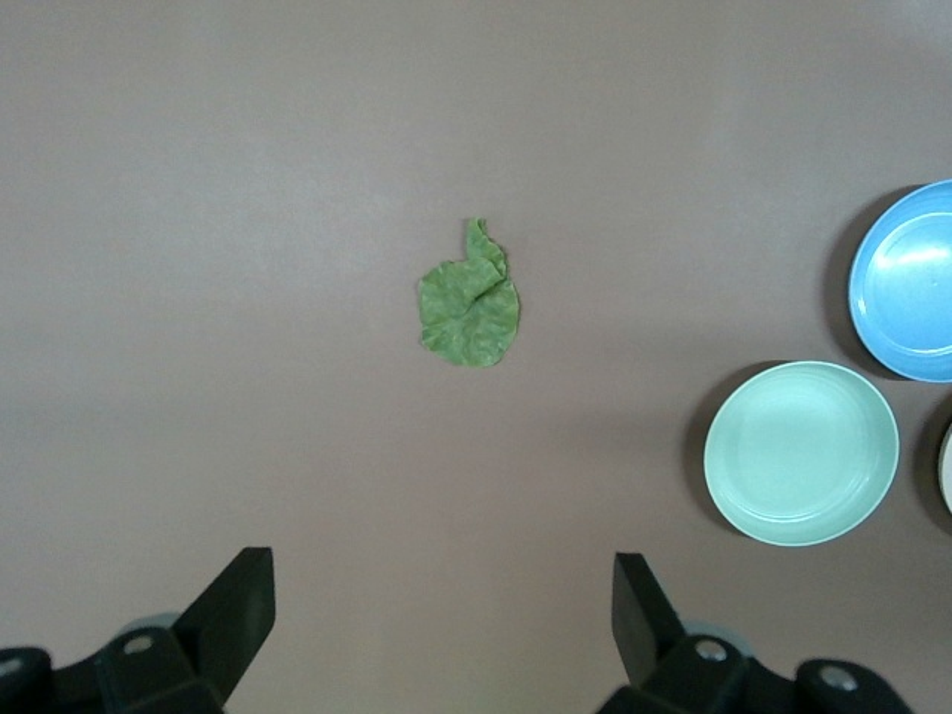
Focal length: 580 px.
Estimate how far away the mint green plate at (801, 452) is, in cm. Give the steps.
Real span ≈ 19.1 cm
Opposite edges: (705, 453), (897, 453)
Span in pixels = 897 - 705 = 192 px
Distance from the camera = focal length · real span / span in pixels = 580 · 19.1 / 192 = 57.7 cm
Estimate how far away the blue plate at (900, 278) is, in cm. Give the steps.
Real span ≈ 17.2 cm
Opposite edges: (900, 200), (900, 374)
Span in pixels = 374 - 200 = 174 px
Distance from the camera = focal length · real span / span in pixels = 580 · 17.2 / 174 = 57.3 cm
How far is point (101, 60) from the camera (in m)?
0.568
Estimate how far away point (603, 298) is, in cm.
59.5
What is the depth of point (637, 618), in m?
0.124
